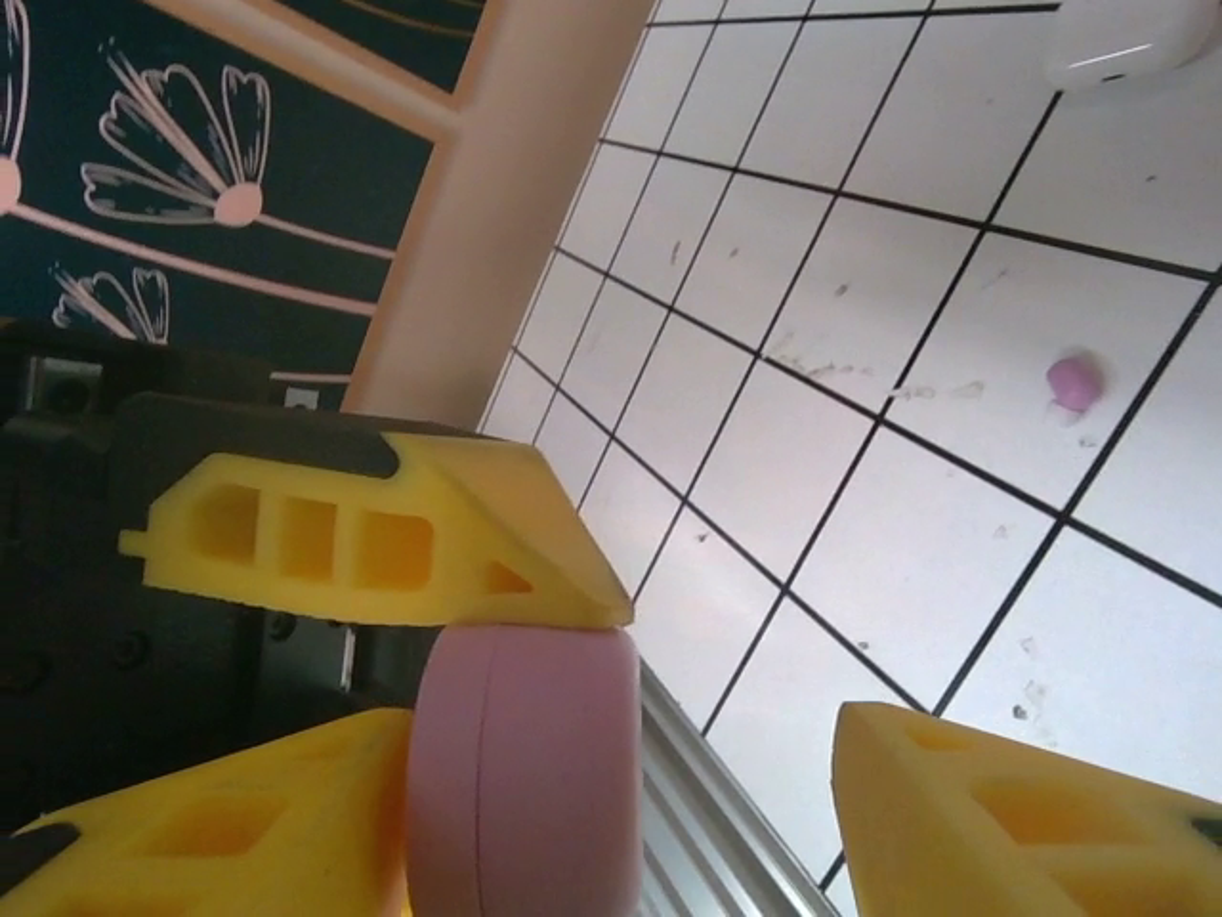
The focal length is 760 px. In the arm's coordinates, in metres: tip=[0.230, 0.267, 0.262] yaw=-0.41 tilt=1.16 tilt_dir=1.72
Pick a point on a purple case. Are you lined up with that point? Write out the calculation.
Purple case: at (520, 774)
Spot straight below the gripper: (627, 744)
Offset right in the picture ≈ 0.006 m (measured in the arm's xy plane; from this camera angle, the point appears left of the landing spot)
Offset up in the picture ≈ -0.004 m
Picture right, in the arm's axes = (cos(yaw), sin(yaw)) = (cos(-0.41), sin(-0.41)) = (0.917, -0.399)
Picture up, in the arm's axes = (-sin(yaw), cos(yaw)) = (0.399, 0.917)
Move = offset right × picture right + offset up × picture up = 0.006 × (0.917, -0.399) + (-0.004) × (0.399, 0.917) = (0.004, -0.006) m
New position = tip + move = (0.230, 0.267) + (0.004, -0.006) = (0.234, 0.261) m
Length of the move = √(0.004² + (-0.006)²) = 0.007 m
Lined up (within 0.02 m)? 0.007 < 0.02, so yes
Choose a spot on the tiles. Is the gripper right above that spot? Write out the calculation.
Tiles: at (860, 478)
Spot straight below the gripper: (627, 744)
Offset right in the picture ≈ -0.116 m (measured in the arm's xy plane; from this camera angle, the point appears right of the landing spot)
Offset up in the picture ≈ 0.141 m
Picture right, in the arm's axes = (cos(yaw), sin(yaw)) = (cos(-0.41), sin(-0.41)) = (0.917, -0.399)
Picture up, in the arm's axes = (-sin(yaw), cos(yaw)) = (0.399, 0.917)
Move = offset right × picture right + offset up × picture up = -0.116 × (0.917, -0.399) + 0.141 × (0.399, 0.917) = (-0.050, 0.176) m
New position = tip + move = (0.230, 0.267) + (-0.050, 0.176) = (0.180, 0.443) m
Length of the move = √((-0.050)² + 0.176²) = 0.183 m
Lined up (within 0.02 m)? 0.183 ≥ 0.02, so no
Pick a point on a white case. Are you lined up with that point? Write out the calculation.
White case: at (1127, 35)
Spot straight below the gripper: (627, 744)
Offset right in the picture ≈ 0.048 m
Offset up in the picture ≈ 0.268 m
Picture right, in the arm's axes = (cos(yaw), sin(yaw)) = (cos(-0.41), sin(-0.41)) = (0.917, -0.399)
Picture up, in the arm's axes = (-sin(yaw), cos(yaw)) = (0.399, 0.917)
Move = offset right × picture right + offset up × picture up = 0.048 × (0.917, -0.399) + 0.268 × (0.399, 0.917) = (0.151, 0.227) m
New position = tip + move = (0.230, 0.267) + (0.151, 0.227) = (0.381, 0.494) m
Length of the move = √(0.151² + 0.227²) = 0.273 m
Lined up (within 0.02 m)? 0.273 ≥ 0.02, so no
